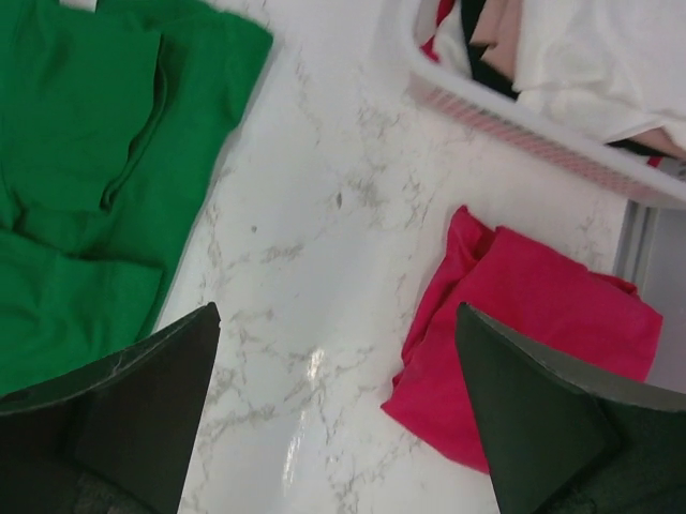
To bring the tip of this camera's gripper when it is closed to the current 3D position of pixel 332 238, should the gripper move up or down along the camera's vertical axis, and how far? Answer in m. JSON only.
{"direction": "up", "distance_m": 0.039}

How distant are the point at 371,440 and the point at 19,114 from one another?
40.8 cm

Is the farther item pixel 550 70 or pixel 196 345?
pixel 550 70

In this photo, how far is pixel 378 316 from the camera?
378mm

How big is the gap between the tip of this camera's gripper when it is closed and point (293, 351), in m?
0.229

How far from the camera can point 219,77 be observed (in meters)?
0.364

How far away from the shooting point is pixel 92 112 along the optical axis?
0.352m

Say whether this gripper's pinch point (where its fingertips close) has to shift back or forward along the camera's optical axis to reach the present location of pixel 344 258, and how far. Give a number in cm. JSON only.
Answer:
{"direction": "forward", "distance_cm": 22.9}

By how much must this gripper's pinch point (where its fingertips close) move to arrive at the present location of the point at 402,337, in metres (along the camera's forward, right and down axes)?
(0.229, 0.057, 0.051)

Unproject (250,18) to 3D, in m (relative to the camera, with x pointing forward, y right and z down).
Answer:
(0.387, -0.085, -0.223)

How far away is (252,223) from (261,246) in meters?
0.022

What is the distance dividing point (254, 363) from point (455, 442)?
0.184 m

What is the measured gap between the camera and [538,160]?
40.7 centimetres

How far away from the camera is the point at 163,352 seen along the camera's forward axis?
103 mm

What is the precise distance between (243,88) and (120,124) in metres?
0.109

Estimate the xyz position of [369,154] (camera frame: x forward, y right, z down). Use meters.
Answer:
(0.389, 0.026, -0.096)

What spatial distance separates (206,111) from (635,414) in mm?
371

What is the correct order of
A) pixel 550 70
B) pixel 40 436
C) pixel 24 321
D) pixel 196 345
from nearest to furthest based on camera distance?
pixel 40 436, pixel 196 345, pixel 550 70, pixel 24 321

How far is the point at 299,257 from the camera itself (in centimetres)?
37.4

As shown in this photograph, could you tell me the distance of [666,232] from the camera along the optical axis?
0.419 meters

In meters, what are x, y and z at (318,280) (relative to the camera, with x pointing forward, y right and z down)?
(0.374, -0.020, 0.020)

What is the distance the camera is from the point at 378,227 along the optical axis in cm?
38.4

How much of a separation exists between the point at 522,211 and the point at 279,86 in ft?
0.847

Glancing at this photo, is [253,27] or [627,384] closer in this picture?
[627,384]

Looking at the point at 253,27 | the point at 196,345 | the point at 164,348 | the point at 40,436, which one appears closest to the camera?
the point at 40,436

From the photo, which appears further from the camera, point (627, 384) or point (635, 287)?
point (635, 287)

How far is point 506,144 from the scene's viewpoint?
1.320ft
